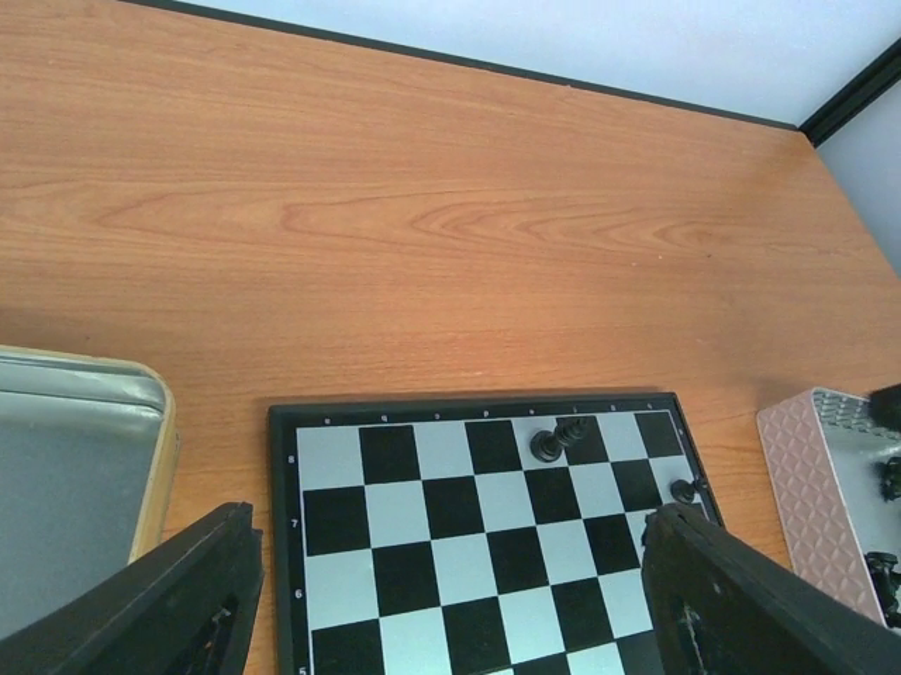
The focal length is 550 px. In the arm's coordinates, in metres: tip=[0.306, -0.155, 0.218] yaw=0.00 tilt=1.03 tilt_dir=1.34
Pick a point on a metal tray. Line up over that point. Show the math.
Metal tray: pixel (89, 450)
Where the gripper would land: (302, 624)
Offset right in the image ≈ -0.109 m
Offset up in the image ≈ 0.072 m
Image right, in the arm's axes = (cos(yaw), sin(yaw)) = (cos(0.00), sin(0.00)) = (1.000, 0.000)
Image up, in the arm's axes = (-sin(yaw), cos(yaw)) = (0.000, 1.000)
Move = offset right × image right + offset up × image up = -0.109 × (1.000, 0.000) + 0.072 × (0.000, 1.000) = (-0.109, 0.072) m
Target = tip + move = (0.306, -0.155) + (-0.109, 0.072) = (0.197, -0.083) m
Length of the move = √((-0.109)² + 0.072²) = 0.131 m
Lined up before the move (within 0.02 m)? 0.131 ≥ 0.02, so no
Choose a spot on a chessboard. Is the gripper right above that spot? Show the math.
Chessboard: pixel (442, 551)
Where the gripper would land: (302, 624)
Offset right in the image ≈ 0.066 m
Offset up in the image ≈ 0.036 m
Image right, in the arm's axes = (cos(yaw), sin(yaw)) = (cos(0.00), sin(0.00)) = (1.000, 0.000)
Image up, in the arm's axes = (-sin(yaw), cos(yaw)) = (0.000, 1.000)
Move = offset right × image right + offset up × image up = 0.066 × (1.000, 0.000) + 0.036 × (0.000, 1.000) = (0.066, 0.036) m
Target = tip + move = (0.306, -0.155) + (0.066, 0.036) = (0.372, -0.119) m
Length of the move = √(0.066² + 0.036²) = 0.075 m
Lined up (within 0.02 m)? 0.075 ≥ 0.02, so no
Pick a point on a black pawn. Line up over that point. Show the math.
Black pawn: pixel (545, 443)
Where the gripper would land: (302, 624)
Offset right in the image ≈ 0.127 m
Offset up in the image ≈ 0.099 m
Image right, in the arm's axes = (cos(yaw), sin(yaw)) = (cos(0.00), sin(0.00)) = (1.000, 0.000)
Image up, in the arm's axes = (-sin(yaw), cos(yaw)) = (0.000, 1.000)
Move = offset right × image right + offset up × image up = 0.127 × (1.000, 0.000) + 0.099 × (0.000, 1.000) = (0.127, 0.099) m
Target = tip + move = (0.306, -0.155) + (0.127, 0.099) = (0.433, -0.056) m
Length of the move = √(0.127² + 0.099²) = 0.161 m
Lined up before the move (within 0.02 m)? 0.161 ≥ 0.02, so no
